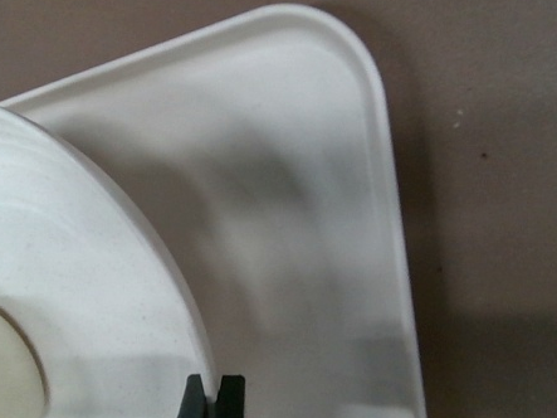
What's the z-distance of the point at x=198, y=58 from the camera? 0.175m
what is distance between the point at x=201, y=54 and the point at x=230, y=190 0.050m
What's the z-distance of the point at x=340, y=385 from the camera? 0.171m
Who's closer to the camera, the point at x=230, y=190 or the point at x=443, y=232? The point at x=443, y=232
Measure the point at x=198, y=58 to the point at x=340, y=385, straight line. 0.127m
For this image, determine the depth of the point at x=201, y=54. 0.174m
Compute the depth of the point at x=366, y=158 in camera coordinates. 0.154m
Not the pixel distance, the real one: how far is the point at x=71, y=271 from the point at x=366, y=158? 0.108m
